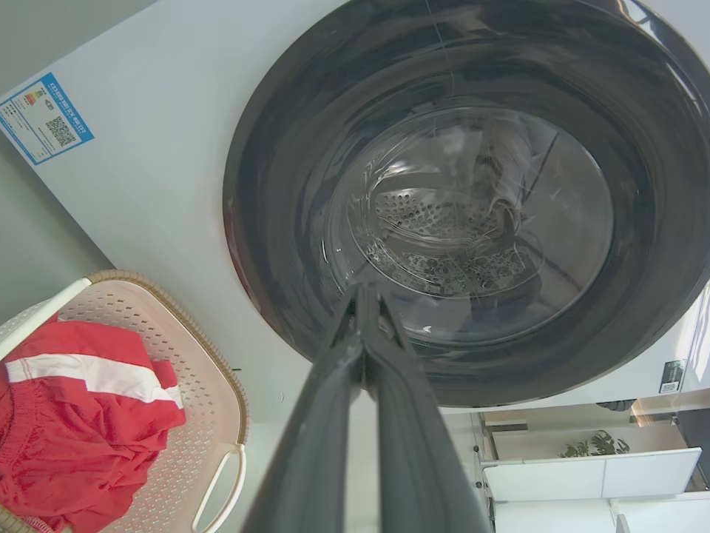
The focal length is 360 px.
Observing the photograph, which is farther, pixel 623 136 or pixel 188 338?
pixel 188 338

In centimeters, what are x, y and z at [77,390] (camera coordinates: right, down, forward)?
(-28.5, 12.7, 36.2)

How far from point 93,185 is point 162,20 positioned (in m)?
0.198

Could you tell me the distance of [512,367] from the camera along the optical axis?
459 mm

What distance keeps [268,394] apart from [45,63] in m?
0.499

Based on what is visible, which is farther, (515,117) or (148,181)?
(148,181)

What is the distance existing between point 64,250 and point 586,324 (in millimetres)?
636

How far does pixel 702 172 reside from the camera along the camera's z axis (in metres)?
0.271

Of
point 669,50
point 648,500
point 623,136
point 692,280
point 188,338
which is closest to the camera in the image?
point 669,50

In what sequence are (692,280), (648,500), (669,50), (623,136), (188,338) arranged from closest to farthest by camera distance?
(669,50), (623,136), (692,280), (188,338), (648,500)

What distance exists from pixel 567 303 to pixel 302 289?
0.304 metres

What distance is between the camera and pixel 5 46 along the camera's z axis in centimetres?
36.0

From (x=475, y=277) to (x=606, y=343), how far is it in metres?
0.162

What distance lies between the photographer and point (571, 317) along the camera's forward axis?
40.6 cm

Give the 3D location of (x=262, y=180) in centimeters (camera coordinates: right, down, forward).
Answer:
(-8.7, -8.0, 34.6)

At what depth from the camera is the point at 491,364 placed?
0.467 m

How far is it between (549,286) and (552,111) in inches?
7.98

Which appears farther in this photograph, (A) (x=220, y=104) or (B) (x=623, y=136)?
(A) (x=220, y=104)

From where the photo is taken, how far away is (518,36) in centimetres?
25.8

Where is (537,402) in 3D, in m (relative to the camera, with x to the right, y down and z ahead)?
(0.252, 0.188, 0.483)

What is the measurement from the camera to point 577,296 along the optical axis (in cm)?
39.3

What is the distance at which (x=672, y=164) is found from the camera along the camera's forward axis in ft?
0.908

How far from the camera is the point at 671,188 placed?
0.945ft
